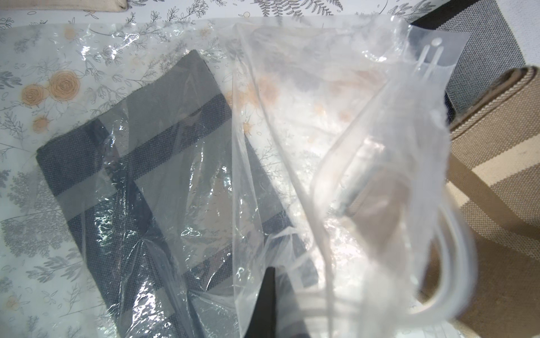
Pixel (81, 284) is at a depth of 9.1 inches.
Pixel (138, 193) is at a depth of 9.5 inches.
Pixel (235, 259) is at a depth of 9.3 inches.
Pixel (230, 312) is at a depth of 8.9 inches.
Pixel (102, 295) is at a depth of 9.1 inches.
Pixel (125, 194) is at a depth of 9.4 inches.
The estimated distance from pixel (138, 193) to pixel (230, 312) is 7.0 inches.
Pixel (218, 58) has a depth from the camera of 10.1 inches.
